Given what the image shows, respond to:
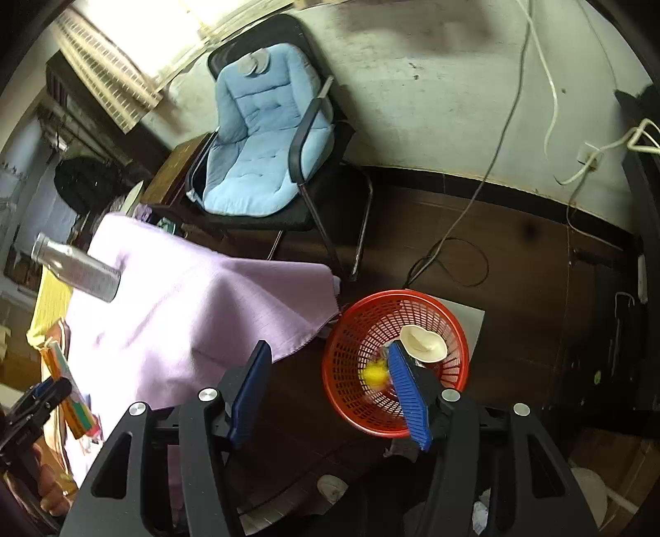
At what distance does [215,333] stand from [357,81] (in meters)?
0.839

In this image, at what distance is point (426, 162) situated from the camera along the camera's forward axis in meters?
0.889

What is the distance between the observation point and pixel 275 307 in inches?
9.42

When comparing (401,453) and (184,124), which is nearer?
(401,453)

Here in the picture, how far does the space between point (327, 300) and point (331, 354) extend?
81mm

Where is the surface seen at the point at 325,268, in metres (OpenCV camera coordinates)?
(-0.007, -0.020, 0.350)

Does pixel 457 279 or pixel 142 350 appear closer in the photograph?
pixel 142 350

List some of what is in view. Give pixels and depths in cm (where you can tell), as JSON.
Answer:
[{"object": "basket", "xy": [355, 326], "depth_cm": 39.3}, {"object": "fuzzy yellow pom-pom", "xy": [375, 374]}, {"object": "cup", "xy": [423, 343], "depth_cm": 38.6}]

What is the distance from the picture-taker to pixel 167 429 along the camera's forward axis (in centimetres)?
5.8

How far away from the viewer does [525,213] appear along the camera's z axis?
814 millimetres

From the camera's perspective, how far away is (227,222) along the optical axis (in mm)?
775

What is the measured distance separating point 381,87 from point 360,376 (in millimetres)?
822

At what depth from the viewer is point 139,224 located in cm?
39.0

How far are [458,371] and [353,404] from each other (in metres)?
0.161

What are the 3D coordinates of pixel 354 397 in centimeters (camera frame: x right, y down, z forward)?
(3.8, 18.0, 36.8)

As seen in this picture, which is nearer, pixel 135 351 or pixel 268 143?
pixel 135 351

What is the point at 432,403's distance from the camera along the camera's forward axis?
73 mm

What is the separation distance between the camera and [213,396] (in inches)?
2.82
